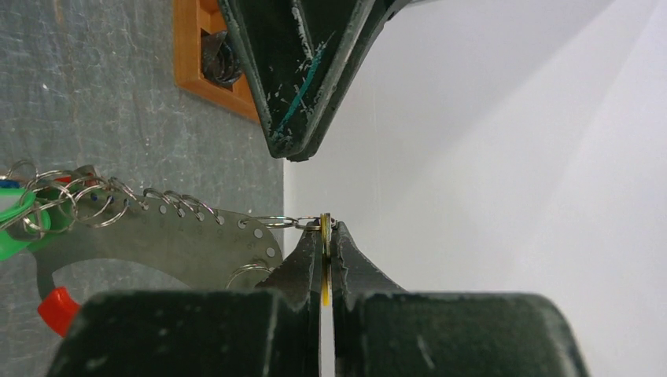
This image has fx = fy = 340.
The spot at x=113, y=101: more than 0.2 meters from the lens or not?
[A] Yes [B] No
A
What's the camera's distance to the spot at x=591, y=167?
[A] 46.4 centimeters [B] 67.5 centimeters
B
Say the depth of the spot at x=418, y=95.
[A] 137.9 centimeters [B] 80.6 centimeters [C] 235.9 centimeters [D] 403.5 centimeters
B
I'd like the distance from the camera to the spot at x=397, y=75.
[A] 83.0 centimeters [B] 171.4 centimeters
A
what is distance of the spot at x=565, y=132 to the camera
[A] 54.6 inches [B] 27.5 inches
B
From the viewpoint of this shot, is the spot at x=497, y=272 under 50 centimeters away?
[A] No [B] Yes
A
